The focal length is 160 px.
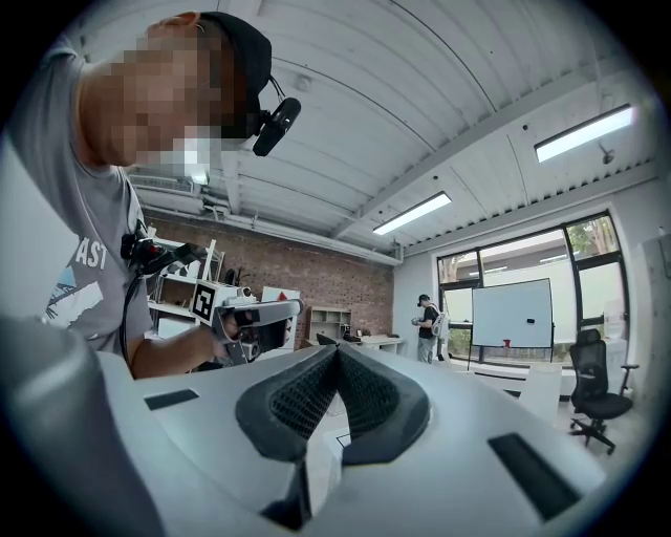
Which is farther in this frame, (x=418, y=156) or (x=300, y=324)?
(x=300, y=324)

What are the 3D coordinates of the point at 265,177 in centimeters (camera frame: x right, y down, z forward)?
(-97.1, -124.7, 190.5)

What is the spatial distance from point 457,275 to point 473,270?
35.5 centimetres

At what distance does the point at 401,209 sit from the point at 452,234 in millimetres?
1404

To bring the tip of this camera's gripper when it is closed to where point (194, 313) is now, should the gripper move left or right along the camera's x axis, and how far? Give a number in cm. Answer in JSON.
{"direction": "left", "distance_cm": 23.5}

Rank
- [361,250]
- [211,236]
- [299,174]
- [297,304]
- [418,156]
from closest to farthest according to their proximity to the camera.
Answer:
[297,304] < [418,156] < [299,174] < [211,236] < [361,250]

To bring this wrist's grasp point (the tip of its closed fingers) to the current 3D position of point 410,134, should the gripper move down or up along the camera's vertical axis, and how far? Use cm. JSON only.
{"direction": "up", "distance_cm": 133.6}

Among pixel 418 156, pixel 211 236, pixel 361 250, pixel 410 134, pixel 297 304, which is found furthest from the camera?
pixel 361 250

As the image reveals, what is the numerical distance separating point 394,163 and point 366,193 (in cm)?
63.4

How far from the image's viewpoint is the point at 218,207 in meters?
2.069

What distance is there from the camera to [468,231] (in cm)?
247.2

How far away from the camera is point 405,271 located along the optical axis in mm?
3900

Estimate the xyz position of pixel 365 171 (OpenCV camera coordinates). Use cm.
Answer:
(35.1, -117.4, 173.2)

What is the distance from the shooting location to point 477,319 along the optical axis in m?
1.907

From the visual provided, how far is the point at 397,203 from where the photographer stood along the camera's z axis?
88.22 inches

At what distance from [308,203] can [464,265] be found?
10.862ft

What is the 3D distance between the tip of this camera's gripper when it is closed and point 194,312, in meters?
0.259

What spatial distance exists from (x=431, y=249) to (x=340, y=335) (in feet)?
8.874

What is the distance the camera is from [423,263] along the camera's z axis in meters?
3.464

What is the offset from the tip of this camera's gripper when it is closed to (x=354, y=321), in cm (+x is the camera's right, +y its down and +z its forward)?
(41.6, 112.5, 328.5)

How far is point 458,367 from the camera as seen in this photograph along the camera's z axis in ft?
7.046

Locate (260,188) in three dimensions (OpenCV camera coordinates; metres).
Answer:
(-1.121, -1.183, 2.069)

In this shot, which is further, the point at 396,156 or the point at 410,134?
the point at 396,156

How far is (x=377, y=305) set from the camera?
3.780 m

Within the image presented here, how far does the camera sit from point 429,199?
5.167ft

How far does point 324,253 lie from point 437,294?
2651mm
